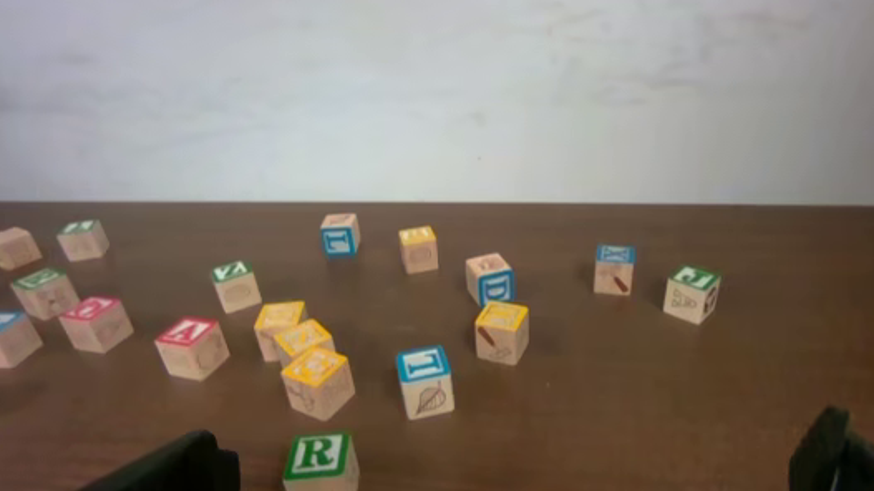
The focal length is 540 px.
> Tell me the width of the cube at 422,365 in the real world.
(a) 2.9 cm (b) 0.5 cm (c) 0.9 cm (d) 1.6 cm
a
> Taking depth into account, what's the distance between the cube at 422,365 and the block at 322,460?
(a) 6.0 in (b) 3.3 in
b
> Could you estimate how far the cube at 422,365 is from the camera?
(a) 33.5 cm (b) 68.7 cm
a
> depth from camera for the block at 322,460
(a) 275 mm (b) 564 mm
a
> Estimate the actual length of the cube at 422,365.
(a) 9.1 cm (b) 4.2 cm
b
